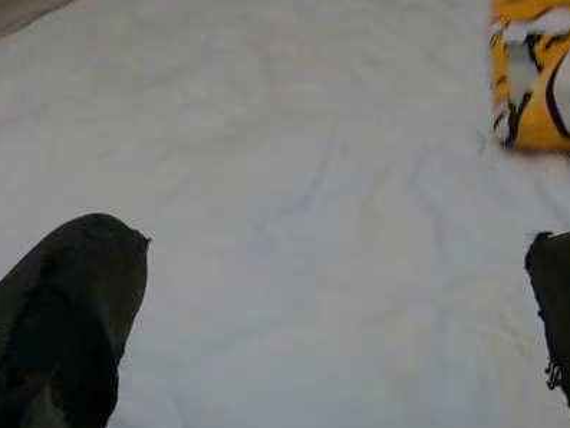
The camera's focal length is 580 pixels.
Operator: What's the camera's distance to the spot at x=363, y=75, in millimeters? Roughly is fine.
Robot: 575 millimeters.
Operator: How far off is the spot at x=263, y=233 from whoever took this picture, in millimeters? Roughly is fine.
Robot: 404 millimeters.
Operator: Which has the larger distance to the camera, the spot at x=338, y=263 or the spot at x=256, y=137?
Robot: The spot at x=256, y=137.
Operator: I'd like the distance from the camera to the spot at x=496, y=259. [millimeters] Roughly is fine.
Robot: 341 millimeters.
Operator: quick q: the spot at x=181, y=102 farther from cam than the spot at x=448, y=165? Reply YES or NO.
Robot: YES.
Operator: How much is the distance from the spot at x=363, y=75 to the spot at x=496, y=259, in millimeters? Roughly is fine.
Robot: 289 millimeters.
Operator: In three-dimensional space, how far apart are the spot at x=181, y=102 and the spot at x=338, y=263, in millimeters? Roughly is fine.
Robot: 309 millimeters.
